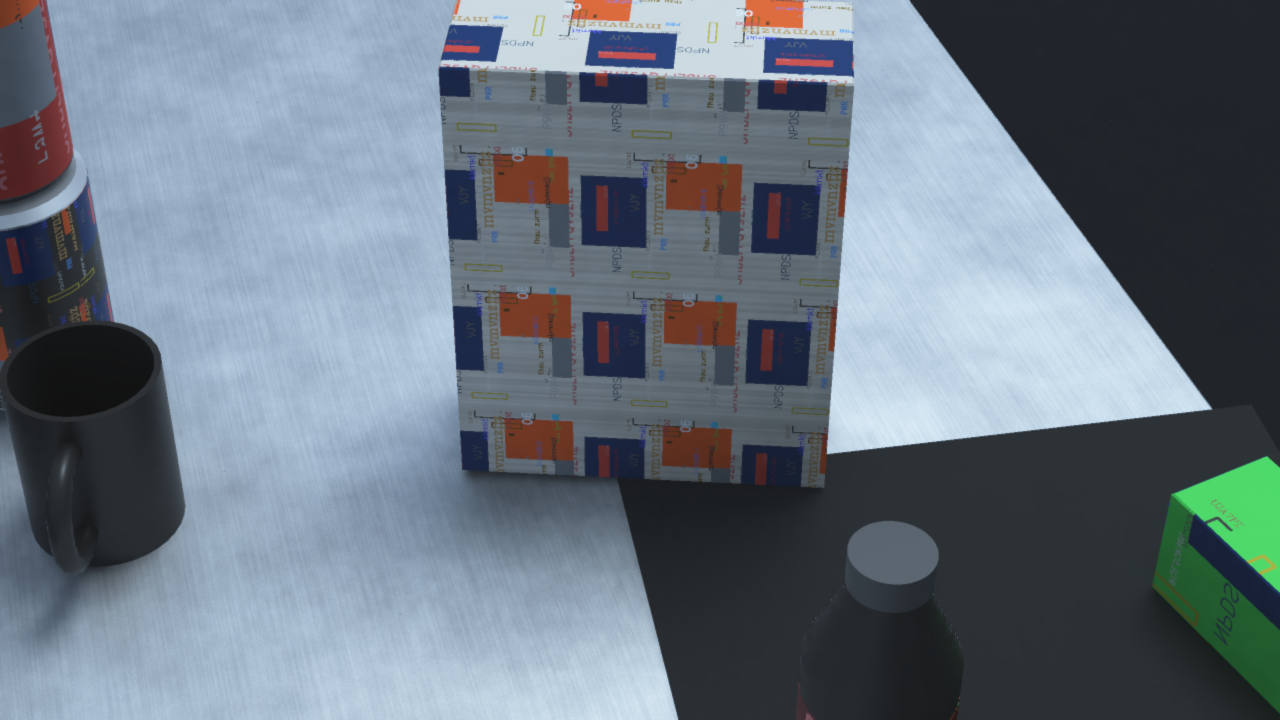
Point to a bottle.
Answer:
[883,636]

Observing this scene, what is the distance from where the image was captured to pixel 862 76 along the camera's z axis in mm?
1277

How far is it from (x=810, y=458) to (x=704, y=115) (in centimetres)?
18.2

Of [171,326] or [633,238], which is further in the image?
[171,326]

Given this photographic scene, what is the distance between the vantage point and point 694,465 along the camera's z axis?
1007mm

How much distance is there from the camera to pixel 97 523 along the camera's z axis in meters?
0.957

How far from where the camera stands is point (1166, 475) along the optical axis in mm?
1018

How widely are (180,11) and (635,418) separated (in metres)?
0.484

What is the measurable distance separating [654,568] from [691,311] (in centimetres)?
11.1

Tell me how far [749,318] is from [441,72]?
0.551 feet

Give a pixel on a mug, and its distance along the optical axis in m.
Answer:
[97,457], 0.935 m

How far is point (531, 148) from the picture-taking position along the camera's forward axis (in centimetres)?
90.7

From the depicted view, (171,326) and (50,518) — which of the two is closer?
(50,518)

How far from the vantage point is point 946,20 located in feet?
9.808

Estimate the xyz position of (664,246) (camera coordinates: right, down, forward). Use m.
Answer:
(0.010, -0.046, 0.933)

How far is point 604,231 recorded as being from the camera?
0.930 m

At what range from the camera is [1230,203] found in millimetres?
2672

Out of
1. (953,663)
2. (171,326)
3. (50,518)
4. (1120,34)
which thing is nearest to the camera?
(953,663)

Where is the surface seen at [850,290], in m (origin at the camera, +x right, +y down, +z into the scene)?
(0.103, -0.034, 1.124)
